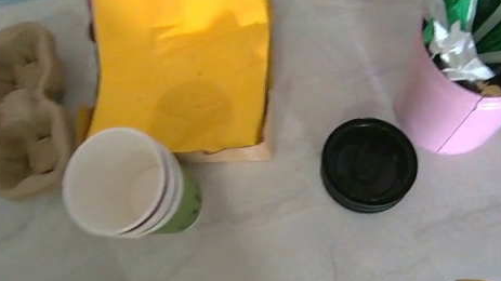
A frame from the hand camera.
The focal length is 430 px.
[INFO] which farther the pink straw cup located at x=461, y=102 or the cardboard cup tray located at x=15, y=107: The cardboard cup tray.
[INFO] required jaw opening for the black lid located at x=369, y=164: 9.1 cm.
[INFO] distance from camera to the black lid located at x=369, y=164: 41.6 cm.
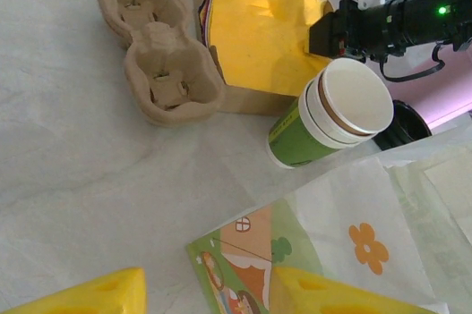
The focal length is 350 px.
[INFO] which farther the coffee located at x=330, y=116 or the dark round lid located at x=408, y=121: The dark round lid.
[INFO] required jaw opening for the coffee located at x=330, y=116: 7.8 cm.
